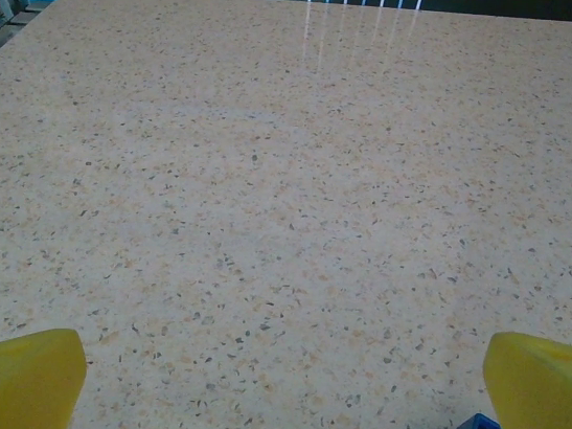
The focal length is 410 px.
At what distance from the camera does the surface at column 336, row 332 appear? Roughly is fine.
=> Roughly 18 cm
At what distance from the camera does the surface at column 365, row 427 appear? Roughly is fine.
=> Roughly 15 cm
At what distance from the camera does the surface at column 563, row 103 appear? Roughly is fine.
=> Roughly 31 cm
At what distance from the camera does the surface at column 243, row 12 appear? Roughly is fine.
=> Roughly 38 cm
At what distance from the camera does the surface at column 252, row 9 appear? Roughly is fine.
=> Roughly 39 cm
